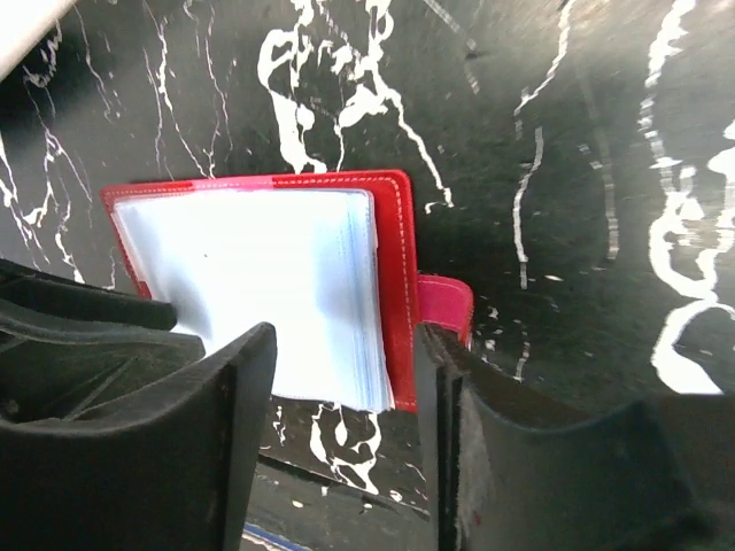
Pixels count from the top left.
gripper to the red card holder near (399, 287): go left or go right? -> right
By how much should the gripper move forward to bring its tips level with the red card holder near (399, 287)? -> 2.5 cm
